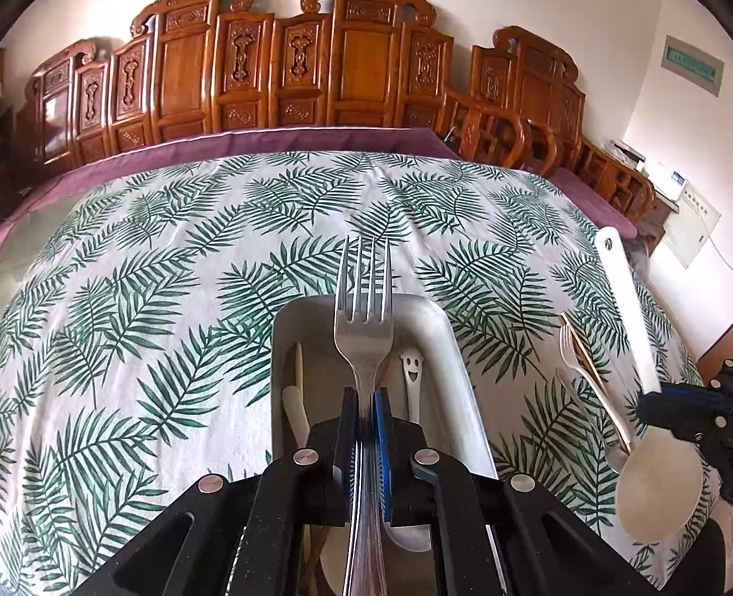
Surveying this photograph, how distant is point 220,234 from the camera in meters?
0.34

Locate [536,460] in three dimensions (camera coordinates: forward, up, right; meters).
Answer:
(0.197, -0.129, 0.139)

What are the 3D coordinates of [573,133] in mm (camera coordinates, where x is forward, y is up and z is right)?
(1169, 878, 1064)

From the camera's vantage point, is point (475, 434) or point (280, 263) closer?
point (475, 434)

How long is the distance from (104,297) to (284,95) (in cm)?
102.6

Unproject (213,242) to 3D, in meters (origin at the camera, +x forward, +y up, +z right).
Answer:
(0.326, 0.067, -0.178)

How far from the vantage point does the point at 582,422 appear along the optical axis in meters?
0.22

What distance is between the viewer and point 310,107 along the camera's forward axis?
99.2 cm

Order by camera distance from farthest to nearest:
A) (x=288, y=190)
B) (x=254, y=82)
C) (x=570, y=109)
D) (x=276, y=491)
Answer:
(x=570, y=109)
(x=254, y=82)
(x=288, y=190)
(x=276, y=491)

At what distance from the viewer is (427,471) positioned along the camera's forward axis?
2.77 inches

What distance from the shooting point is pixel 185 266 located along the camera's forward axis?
29.5cm

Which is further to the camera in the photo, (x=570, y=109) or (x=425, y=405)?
(x=570, y=109)

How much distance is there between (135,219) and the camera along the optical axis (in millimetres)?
349

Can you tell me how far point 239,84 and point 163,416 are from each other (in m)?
1.17

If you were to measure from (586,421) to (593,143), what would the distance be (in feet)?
5.55

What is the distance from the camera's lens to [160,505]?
13.9 centimetres

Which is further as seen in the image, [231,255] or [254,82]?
[254,82]

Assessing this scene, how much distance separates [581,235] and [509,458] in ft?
1.61

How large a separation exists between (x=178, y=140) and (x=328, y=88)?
1.940 feet

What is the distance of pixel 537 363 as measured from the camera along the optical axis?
0.869 ft

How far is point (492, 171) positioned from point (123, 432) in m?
0.74

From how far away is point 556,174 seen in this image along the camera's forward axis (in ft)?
3.48

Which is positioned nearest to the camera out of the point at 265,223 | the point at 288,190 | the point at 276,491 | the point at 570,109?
the point at 276,491
